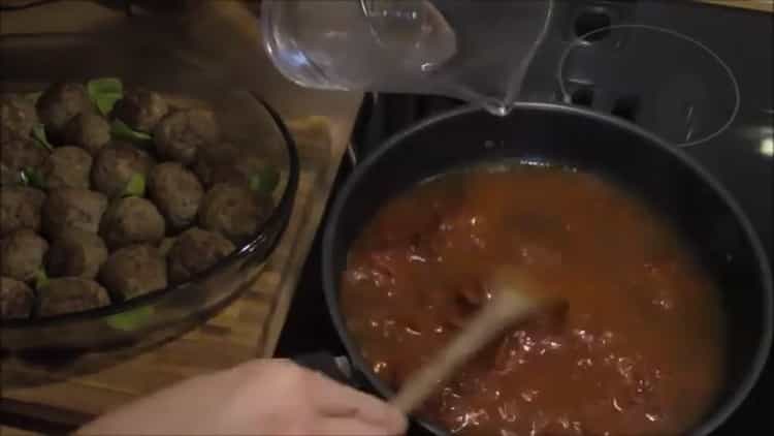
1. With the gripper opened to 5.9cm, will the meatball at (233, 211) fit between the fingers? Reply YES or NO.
YES.
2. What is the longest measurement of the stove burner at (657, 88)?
13.6cm.
